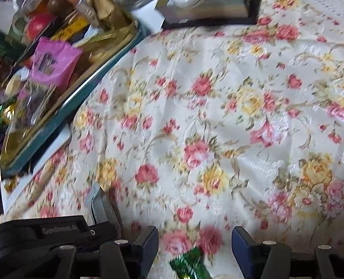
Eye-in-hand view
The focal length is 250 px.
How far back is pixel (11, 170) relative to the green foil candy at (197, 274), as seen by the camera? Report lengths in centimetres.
around 13 centimetres
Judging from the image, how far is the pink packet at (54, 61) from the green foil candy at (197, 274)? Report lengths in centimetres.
around 31 centimetres
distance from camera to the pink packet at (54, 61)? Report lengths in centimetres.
around 31 centimetres
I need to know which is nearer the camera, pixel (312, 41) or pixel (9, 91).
pixel (312, 41)
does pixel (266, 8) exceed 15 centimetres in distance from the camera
yes
